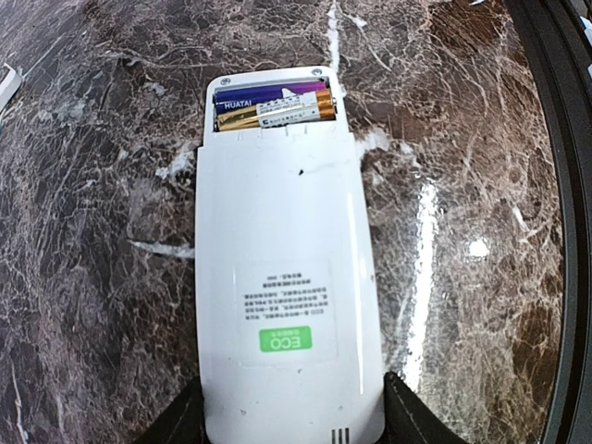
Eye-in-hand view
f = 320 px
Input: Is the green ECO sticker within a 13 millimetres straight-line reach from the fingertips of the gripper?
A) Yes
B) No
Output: B
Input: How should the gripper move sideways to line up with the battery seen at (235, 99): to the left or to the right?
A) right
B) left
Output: B
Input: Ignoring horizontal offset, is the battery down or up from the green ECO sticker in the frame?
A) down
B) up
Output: B
